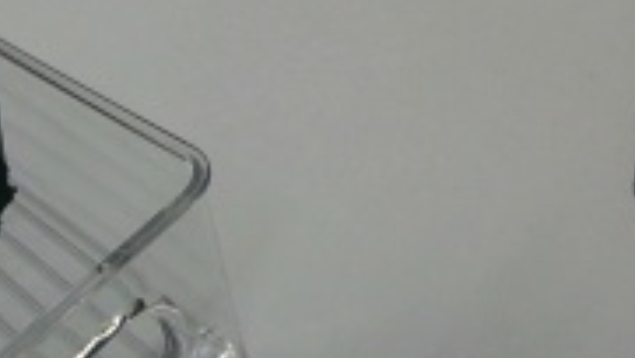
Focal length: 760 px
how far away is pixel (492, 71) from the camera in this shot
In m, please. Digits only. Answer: 0.280
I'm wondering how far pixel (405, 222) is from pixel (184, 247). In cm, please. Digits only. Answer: 9.5
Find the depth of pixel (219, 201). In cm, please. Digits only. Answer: 24.9
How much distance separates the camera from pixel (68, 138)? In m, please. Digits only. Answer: 0.194
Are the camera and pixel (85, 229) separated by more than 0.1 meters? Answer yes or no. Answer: Yes.
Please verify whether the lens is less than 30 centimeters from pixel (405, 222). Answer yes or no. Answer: Yes.
